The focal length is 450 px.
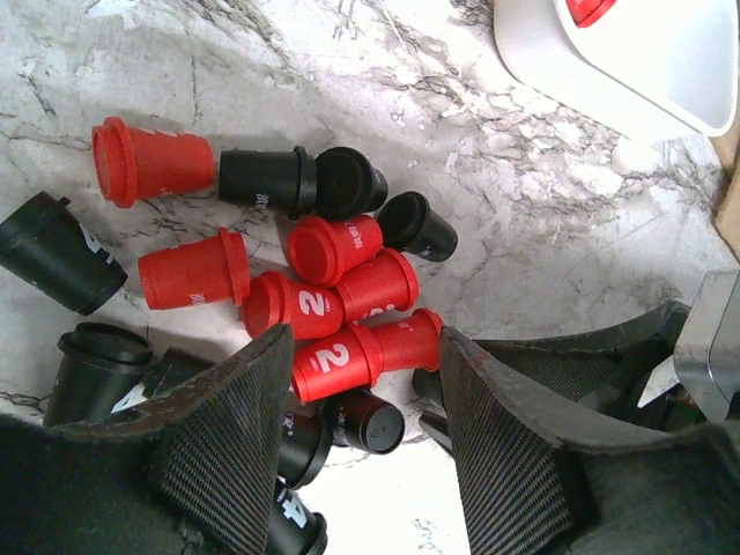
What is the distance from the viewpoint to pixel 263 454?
4.33 inches

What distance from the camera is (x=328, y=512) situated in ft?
0.810

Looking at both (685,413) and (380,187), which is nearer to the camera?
(685,413)

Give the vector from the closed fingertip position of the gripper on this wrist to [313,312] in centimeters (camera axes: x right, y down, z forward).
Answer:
(-2.0, -0.2, 6.6)

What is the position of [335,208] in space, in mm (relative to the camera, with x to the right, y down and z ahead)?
(-16, -34, 219)

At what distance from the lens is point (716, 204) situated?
504mm

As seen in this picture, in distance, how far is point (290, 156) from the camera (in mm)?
212

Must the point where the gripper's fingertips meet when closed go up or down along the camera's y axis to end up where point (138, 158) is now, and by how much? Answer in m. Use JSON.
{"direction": "up", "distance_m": 0.065}

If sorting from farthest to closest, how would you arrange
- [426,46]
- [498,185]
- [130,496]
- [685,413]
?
[498,185]
[426,46]
[685,413]
[130,496]

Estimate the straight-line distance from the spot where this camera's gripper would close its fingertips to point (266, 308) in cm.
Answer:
6.7

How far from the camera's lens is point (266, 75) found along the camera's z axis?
23.9 centimetres

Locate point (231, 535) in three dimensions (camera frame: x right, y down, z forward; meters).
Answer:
(-0.027, 0.050, 0.086)

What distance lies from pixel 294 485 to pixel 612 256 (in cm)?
33.2

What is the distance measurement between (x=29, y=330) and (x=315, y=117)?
17.1 centimetres

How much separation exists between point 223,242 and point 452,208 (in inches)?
6.47

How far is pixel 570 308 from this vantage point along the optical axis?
1.191ft

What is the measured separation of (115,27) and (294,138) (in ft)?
0.308

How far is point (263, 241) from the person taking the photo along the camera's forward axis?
0.235 metres

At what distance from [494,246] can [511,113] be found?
103 mm

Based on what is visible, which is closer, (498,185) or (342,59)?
(342,59)

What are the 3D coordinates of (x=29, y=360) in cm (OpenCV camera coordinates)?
(-13.8, 3.3, 18.2)

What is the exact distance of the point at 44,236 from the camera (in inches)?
6.36

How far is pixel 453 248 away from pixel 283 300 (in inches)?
4.46

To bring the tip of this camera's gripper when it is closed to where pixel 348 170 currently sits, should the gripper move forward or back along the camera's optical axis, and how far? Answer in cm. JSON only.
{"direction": "forward", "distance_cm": 6.6}

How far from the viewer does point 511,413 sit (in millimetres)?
80

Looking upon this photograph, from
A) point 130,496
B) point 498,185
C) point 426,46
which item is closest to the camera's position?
point 130,496

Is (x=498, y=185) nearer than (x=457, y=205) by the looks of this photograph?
No
